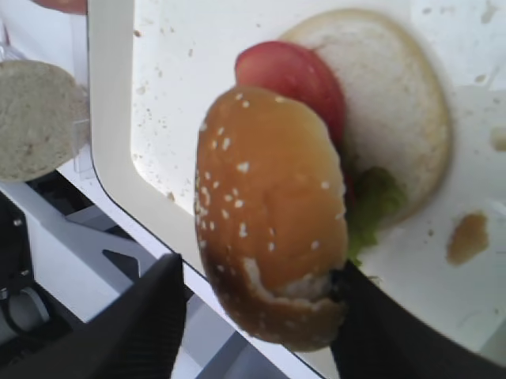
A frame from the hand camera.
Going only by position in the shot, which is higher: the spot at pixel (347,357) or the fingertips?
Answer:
The fingertips.
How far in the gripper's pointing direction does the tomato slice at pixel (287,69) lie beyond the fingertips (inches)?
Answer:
1.9 in.
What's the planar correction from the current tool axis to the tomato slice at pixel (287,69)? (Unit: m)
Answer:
Right by 0.012 m / up by 0.059 m.
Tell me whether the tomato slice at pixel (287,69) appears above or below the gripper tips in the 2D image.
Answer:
Above.
